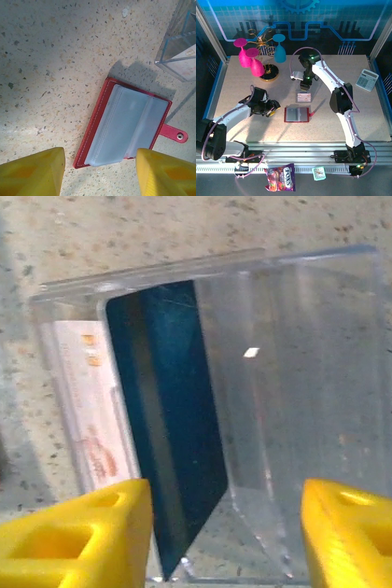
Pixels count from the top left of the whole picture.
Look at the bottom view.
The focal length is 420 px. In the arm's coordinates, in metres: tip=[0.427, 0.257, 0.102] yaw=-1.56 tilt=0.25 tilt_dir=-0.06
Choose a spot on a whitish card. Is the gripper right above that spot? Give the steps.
Whitish card: pixel (84, 404)
Where the gripper would land: (221, 386)
Error right in the picture ≈ -0.054 m
Error up in the picture ≈ -0.004 m
Picture right, in the arm's axes = (cos(yaw), sin(yaw)) = (cos(-1.56), sin(-1.56)) = (0.011, -1.000)
Picture up, in the arm's axes = (-sin(yaw), cos(yaw)) = (1.000, 0.011)
Move = error right × picture right + error up × picture up = -0.054 × (0.011, -1.000) + (-0.004) × (1.000, 0.011) = (-0.005, 0.054) m
Target = tip + move = (0.427, 0.257) + (-0.005, 0.054) = (0.422, 0.311) m
Length of the move = √((-0.005)² + 0.054²) = 0.054 m
Lined up (within 0.02 m)? 0.054 ≥ 0.02, so no
